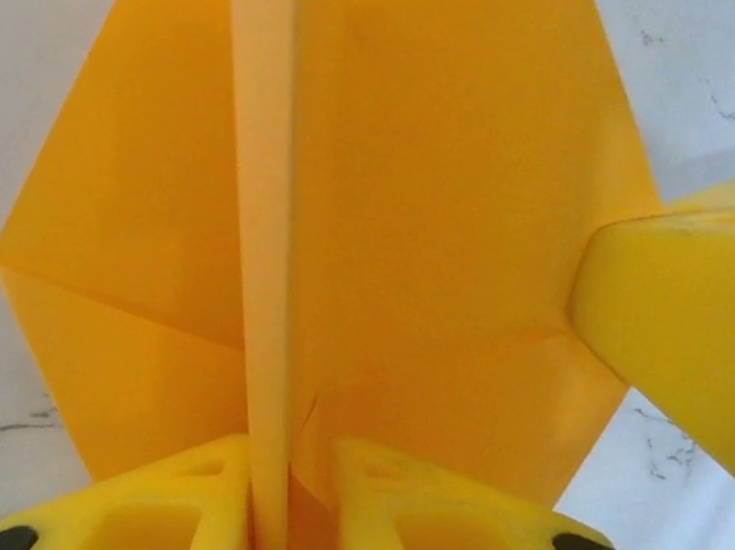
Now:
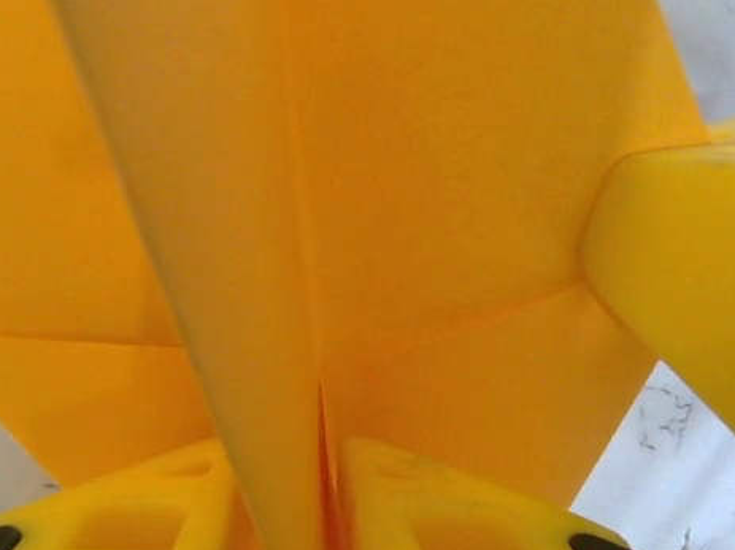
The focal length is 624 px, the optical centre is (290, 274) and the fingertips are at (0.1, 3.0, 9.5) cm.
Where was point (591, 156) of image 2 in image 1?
[573, 224]
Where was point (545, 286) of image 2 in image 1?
[534, 329]
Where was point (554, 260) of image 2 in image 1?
[540, 309]
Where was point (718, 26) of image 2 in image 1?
[690, 92]
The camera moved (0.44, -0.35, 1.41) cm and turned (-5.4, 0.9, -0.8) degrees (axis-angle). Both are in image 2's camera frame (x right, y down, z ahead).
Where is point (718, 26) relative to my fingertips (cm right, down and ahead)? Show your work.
In image 1: (690, 92)
Lens distortion: small
Corrected for the turn = (690, 92) rotated by (5.4, -0.9, 0.8) degrees = (692, 34)
Parallax in x = 692 − 718 = -26 px
Pixels from centre = 692 − 290 = 402 px
Depth = (focal length × move right − pixels from centre × move ahead) / parallax = (624 × 0.44 − 402 × 1.41) / (-26) = (274.56 − 566.82) / (-26) = -292.26 / (-26) = 11.2 cm
Right of the camera = (x − centre x) × depth / focal length = (718 − 290) × 11.2 / 624 = 7.7 cm
Down from the camera = (y − centre y) × depth / focal length = (26 − 274) × 11.2 / 624 = -4.5 cm
Offset = (right, down, depth) − fingertips = (7.7, -4.5, 11.2) − (0.1, 3.0, 9.5) = (7.6, -7.5, 1.7) cm
Between the fingers? no
